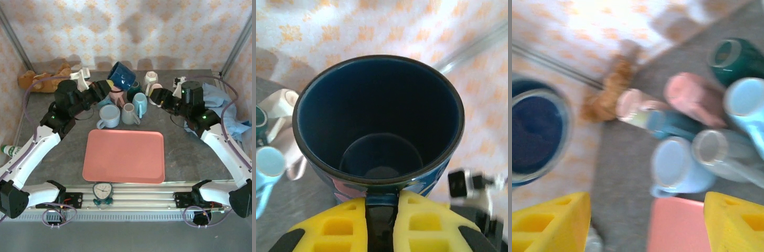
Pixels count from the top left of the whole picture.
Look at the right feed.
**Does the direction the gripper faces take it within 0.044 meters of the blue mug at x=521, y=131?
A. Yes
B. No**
B. No

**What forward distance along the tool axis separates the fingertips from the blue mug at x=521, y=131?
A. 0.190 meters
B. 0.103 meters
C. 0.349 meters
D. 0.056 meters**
D. 0.056 meters

